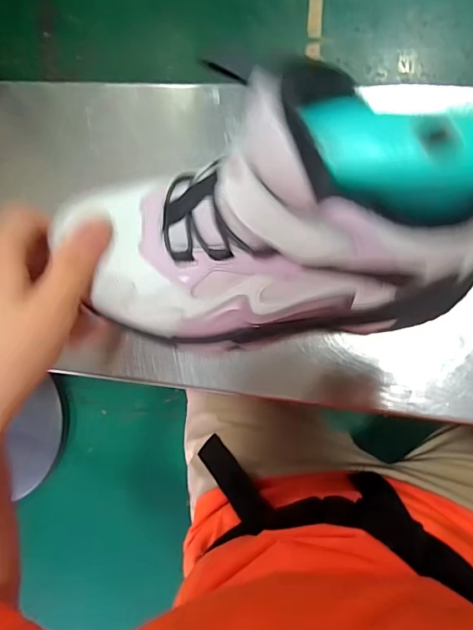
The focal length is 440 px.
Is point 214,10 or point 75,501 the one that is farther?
point 75,501

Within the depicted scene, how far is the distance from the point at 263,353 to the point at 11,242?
0.561ft

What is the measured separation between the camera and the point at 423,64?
342 millimetres

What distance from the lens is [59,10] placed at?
1.352 ft

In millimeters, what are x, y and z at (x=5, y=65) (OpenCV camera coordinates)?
(-209, -228, 419)

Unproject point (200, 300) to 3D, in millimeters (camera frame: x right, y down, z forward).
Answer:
(-20, -8, 251)

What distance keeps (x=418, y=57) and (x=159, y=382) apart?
329 millimetres

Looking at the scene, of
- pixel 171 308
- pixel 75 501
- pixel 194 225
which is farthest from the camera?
pixel 75 501

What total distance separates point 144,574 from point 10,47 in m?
0.765

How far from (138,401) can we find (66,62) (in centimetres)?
89.9

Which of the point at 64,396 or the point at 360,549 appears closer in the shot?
the point at 360,549

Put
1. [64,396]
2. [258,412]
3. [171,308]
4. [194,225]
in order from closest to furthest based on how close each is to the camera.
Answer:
[194,225] → [171,308] → [258,412] → [64,396]

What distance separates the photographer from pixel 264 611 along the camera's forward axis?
0.782 feet

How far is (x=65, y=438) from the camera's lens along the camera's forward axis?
1171mm

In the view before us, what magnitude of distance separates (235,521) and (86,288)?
29.1 centimetres

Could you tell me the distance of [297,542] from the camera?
1.118ft

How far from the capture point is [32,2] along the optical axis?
0.418m

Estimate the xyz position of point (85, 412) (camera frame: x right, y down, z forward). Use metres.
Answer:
(-0.397, 0.260, 1.198)

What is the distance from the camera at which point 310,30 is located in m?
0.362

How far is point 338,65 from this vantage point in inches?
13.97

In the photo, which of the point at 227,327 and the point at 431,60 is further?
the point at 431,60

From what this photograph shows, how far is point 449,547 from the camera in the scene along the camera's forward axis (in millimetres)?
355

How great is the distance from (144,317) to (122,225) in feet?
0.179
